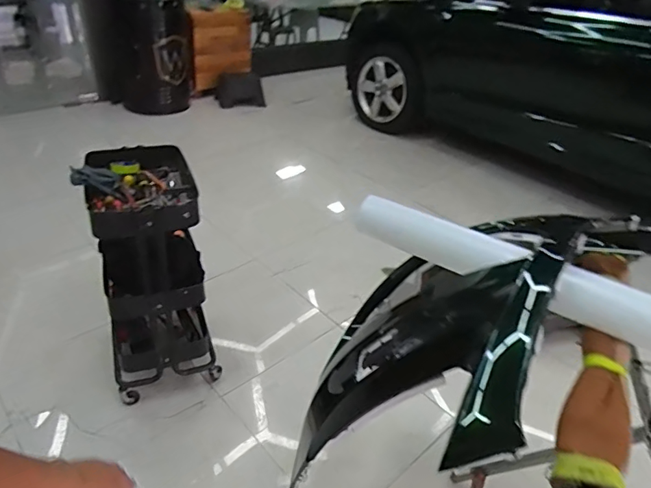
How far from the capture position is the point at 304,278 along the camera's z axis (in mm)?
2333

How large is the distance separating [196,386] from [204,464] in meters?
0.29

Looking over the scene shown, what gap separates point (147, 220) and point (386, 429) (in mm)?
1006

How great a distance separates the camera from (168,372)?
1.64 metres

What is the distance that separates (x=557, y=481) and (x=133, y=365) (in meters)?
1.30

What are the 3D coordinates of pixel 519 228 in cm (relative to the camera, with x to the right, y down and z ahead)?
(38.0, -3.0, 94.8)

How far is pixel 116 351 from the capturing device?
65.08 inches

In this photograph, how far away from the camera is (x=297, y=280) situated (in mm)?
2334

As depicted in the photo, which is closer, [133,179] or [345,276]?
[133,179]

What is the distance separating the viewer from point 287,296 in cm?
236.6

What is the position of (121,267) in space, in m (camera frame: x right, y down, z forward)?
(-0.656, 0.075, 1.483)

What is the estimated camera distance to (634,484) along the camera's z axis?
1.51 metres

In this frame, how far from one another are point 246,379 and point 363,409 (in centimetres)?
94.3

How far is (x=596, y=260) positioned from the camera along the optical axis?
39.59 inches

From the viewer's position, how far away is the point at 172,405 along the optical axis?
163.2cm

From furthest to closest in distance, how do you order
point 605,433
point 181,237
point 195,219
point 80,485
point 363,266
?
point 363,266, point 181,237, point 195,219, point 605,433, point 80,485

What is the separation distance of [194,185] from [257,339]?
1.17 metres

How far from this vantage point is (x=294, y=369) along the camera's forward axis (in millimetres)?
1762

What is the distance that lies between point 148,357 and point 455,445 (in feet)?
3.83

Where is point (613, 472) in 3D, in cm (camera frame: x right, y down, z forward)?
(34.0, 27.0, 57.6)

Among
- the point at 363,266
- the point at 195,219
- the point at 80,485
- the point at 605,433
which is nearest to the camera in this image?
the point at 80,485

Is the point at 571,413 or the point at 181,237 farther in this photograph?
the point at 181,237
